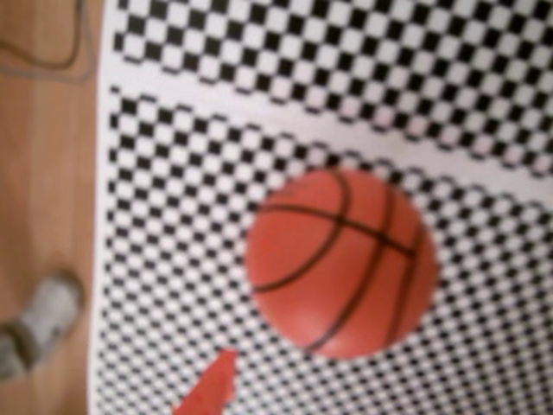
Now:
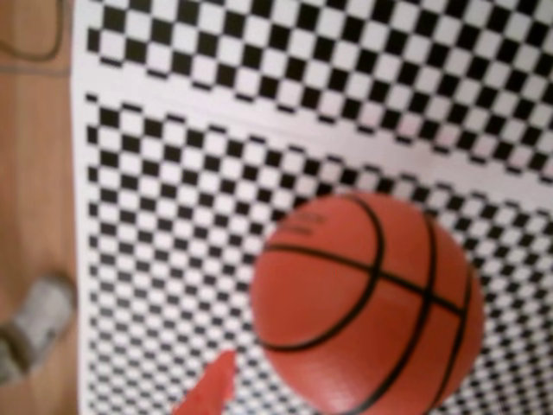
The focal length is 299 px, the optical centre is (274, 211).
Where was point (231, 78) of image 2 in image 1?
[231, 74]
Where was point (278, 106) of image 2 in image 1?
[271, 99]
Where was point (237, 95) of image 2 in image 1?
[236, 89]
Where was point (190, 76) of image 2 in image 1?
[198, 72]
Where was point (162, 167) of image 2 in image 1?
[172, 150]
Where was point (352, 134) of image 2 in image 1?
[334, 123]
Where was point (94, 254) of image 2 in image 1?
[110, 227]
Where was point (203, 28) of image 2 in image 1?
[209, 32]
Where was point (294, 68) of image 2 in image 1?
[284, 67]
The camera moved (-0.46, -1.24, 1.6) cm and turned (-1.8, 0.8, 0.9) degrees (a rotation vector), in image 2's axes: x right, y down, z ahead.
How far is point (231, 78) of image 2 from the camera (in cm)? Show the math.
Match in image 1: (231, 74)
Lens distortion: small
Without the rotation = (231, 74) rotated by (1.8, -0.8, -0.9) degrees = (224, 63)
Parallax in y = 63 - 78 = -15 px
Pixels from centre = 63 - 211 = -148 px
Depth = (focal length * move down - pixels from centre * move ahead) / parallax = (299 * (-1.24) - (-148) * 1.6) / (-15) = (-370.76 - (-236.8)) / (-15) = -133.96 / (-15) = 8.9 cm
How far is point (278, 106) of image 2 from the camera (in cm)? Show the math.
Match in image 1: (271, 99)
Lens distortion: small
Without the rotation = (271, 99) rotated by (1.8, -0.8, -0.9) degrees = (265, 88)
Parallax in y = 88 - 106 = -18 px
Pixels from centre = 88 - 211 = -123 px
Depth = (focal length * move down - pixels from centre * move ahead) / parallax = (299 * (-1.24) - (-123) * 1.6) / (-18) = (-370.76 - (-196.8)) / (-18) = -173.96 / (-18) = 9.7 cm
